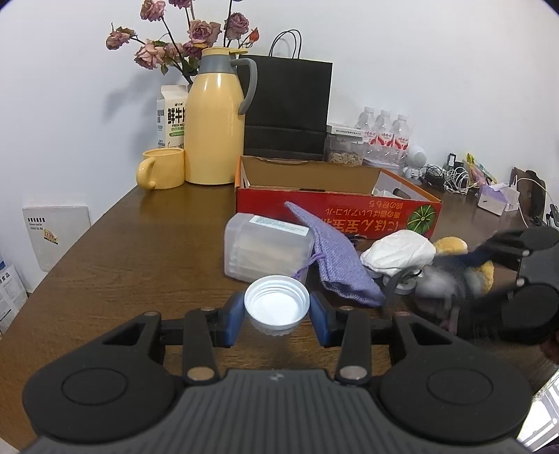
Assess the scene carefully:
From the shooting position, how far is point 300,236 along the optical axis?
23.6 centimetres

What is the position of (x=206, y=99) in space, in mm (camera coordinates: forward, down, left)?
(478, -279, 150)

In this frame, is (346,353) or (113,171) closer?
(346,353)

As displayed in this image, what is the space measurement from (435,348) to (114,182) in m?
0.971

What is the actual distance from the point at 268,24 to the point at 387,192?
616 mm

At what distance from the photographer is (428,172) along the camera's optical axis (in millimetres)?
818

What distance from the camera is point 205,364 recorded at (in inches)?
2.51

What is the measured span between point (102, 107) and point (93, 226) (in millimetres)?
587

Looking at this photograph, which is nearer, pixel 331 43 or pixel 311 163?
pixel 311 163

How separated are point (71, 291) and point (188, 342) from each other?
247 millimetres

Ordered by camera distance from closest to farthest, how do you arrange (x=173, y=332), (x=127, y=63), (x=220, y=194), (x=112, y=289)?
(x=173, y=332) → (x=112, y=289) → (x=220, y=194) → (x=127, y=63)

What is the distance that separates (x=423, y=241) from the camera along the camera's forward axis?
0.997ft

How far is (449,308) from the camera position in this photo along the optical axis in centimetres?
20.4

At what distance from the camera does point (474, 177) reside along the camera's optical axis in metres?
0.807

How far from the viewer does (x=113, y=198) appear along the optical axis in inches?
31.46

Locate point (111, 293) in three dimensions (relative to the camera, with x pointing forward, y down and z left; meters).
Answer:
(0.229, 0.063, 0.175)

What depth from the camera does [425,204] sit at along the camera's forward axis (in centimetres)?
36.2
